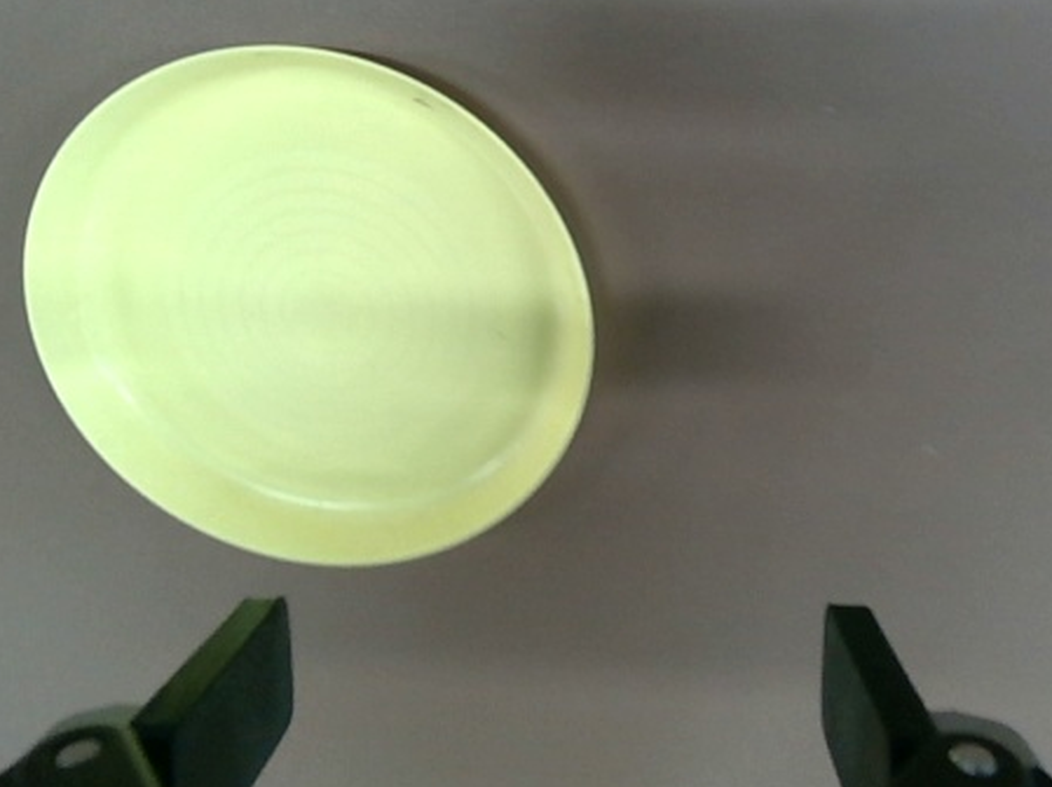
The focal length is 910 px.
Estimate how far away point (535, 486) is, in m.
0.32
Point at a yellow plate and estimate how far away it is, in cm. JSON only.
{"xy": [308, 303], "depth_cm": 30.6}
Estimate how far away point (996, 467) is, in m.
0.33
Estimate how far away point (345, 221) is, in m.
0.30
